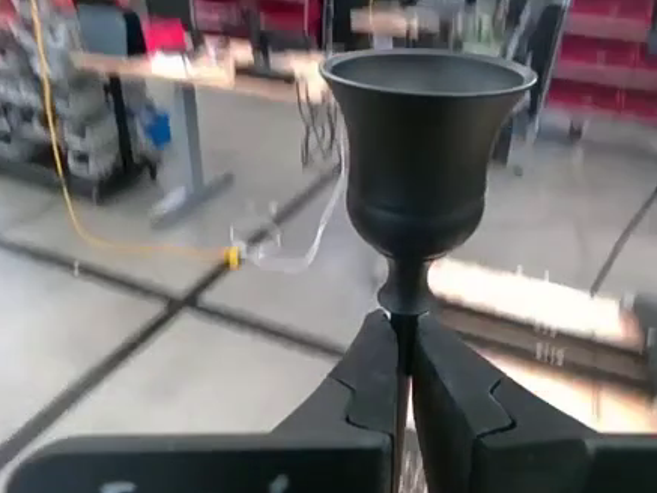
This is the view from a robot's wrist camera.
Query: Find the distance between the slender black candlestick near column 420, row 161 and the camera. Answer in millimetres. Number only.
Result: 82
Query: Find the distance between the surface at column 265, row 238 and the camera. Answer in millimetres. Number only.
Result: 2491
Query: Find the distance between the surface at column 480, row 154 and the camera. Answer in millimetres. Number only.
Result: 85
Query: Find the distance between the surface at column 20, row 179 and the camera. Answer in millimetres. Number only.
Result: 2914
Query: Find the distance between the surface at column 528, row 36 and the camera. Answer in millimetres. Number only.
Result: 3086
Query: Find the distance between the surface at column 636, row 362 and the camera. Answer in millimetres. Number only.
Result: 573
